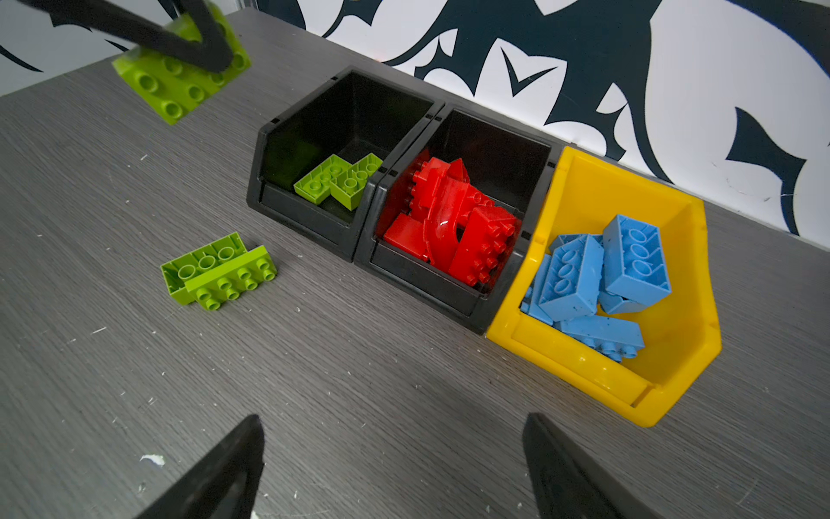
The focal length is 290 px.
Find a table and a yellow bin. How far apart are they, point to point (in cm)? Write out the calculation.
Table: pixel (359, 381), depth ~ 22.6 cm
Yellow bin: pixel (583, 364), depth ~ 19.8 cm
Offset in the image plane ~ 15.8 cm
Depth offset = 22.6 - 19.8 = 2.8 cm
Total distance = sqrt(offset in the image plane**2 + depth offset**2) = sqrt(15.8**2 + 2.8**2) = 16.0 cm
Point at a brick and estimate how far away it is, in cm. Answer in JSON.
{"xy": [180, 85], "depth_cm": 15.4}
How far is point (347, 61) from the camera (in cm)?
52.2
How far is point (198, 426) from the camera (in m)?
0.205
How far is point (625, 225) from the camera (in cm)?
23.0
